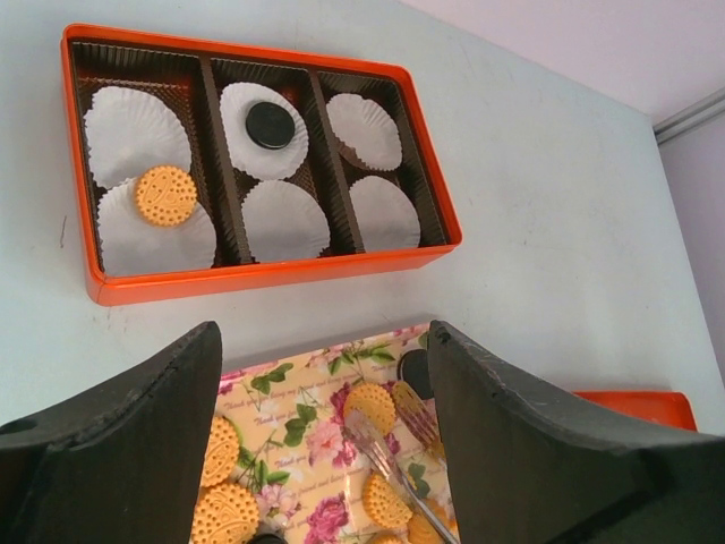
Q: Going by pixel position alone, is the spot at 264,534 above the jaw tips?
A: no
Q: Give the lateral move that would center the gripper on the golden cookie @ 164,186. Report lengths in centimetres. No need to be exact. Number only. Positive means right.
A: -12
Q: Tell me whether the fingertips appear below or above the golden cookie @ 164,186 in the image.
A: below
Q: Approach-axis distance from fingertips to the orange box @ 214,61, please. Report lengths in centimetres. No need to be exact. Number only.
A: 32
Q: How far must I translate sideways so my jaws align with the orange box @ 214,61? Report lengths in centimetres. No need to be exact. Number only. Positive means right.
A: -9
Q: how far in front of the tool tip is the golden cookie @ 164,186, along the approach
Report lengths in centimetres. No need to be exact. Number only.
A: 21
